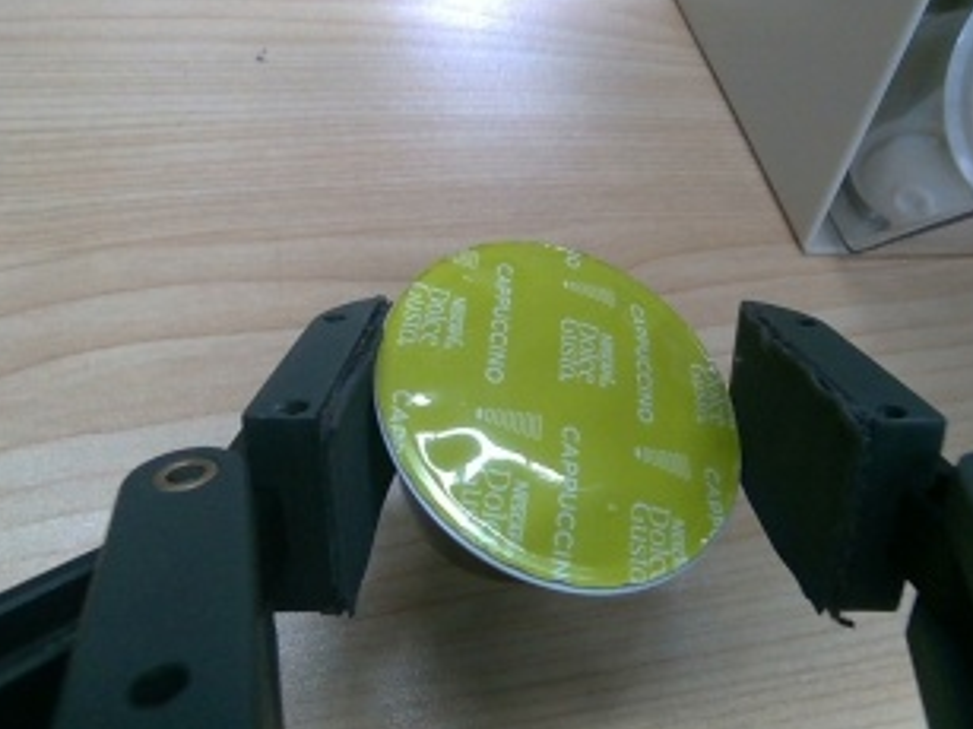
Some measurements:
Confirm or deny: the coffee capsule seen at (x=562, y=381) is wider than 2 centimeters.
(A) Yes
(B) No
(A) Yes
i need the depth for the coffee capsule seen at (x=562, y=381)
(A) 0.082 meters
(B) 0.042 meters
(A) 0.082 meters
